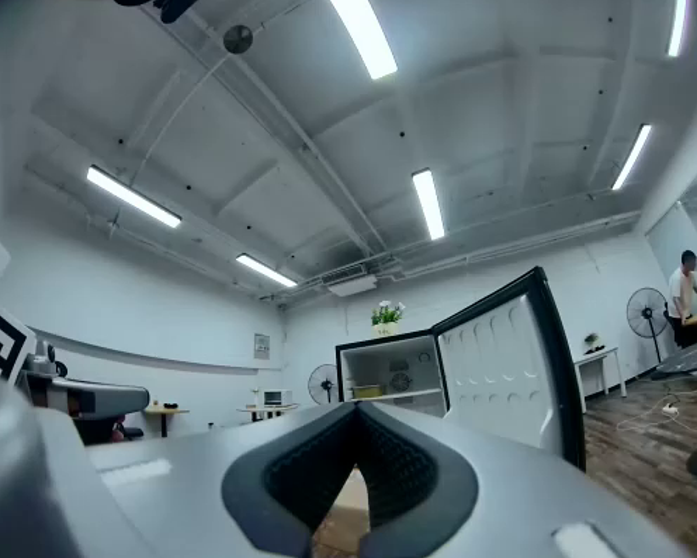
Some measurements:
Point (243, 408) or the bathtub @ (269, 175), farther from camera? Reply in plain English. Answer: I don't see the bathtub anywhere in the frame.
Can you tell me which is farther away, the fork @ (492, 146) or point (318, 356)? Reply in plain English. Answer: I can't tell, because I don't see any fork.
How distant is the fridge @ (395, 368) from point (517, 305) in meters? A rough figure will do. Reply in plain English. Answer: Somewhere around 0.7 m.
